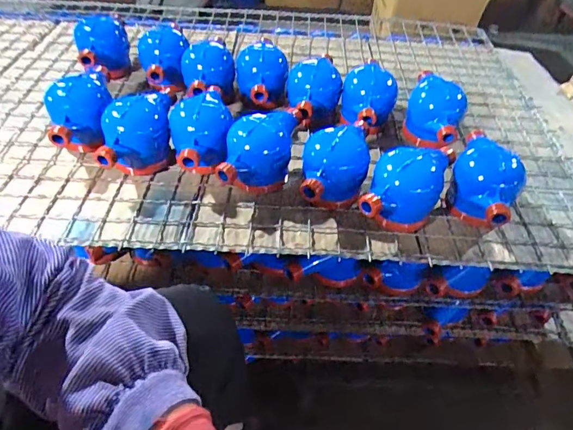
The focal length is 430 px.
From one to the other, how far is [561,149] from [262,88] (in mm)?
506

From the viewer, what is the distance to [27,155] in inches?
23.14

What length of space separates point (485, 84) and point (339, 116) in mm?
391

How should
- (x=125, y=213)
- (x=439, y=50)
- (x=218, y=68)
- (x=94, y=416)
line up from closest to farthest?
(x=94, y=416), (x=125, y=213), (x=218, y=68), (x=439, y=50)

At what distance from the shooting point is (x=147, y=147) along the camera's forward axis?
1.778 feet

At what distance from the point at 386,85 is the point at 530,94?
380mm

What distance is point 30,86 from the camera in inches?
28.05

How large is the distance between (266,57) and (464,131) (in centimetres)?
36.2

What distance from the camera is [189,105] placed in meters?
0.565

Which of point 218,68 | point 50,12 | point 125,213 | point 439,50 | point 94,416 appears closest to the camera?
point 94,416

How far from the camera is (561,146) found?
2.338 feet

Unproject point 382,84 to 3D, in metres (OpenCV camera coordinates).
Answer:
(0.153, -0.207, 0.674)

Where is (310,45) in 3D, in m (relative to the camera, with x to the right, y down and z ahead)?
(0.060, -0.417, 1.048)

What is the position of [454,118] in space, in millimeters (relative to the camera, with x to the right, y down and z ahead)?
(256, -147, 643)

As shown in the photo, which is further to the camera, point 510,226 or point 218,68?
point 218,68

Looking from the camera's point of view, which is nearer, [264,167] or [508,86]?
[264,167]

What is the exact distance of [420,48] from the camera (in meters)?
1.033

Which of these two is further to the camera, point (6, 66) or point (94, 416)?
point (6, 66)

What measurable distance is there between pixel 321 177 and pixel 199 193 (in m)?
0.164

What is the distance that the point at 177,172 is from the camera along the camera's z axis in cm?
59.0

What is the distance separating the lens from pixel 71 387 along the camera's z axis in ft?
0.880

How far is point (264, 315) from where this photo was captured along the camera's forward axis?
641 mm

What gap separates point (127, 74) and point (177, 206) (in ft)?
1.053
